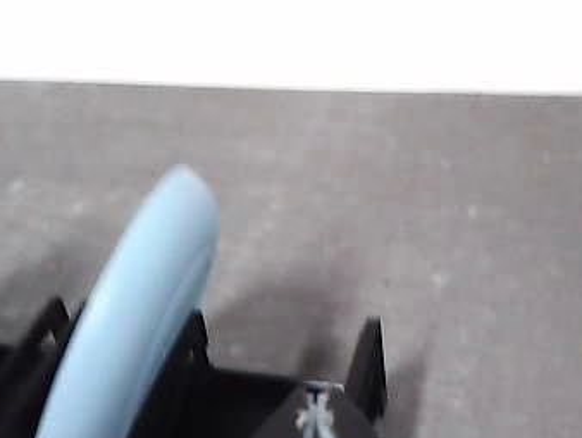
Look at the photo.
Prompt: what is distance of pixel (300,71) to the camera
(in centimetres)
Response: Around 82.5 cm.

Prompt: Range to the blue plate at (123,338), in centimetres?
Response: Depth: 33.1 cm.

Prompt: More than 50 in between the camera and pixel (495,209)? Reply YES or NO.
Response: NO

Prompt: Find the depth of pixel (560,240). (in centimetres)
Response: It's 58.9 cm away.

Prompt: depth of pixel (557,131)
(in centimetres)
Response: Close to 70.5 cm.

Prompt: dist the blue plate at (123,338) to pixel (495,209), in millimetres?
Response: My estimate is 386 mm.

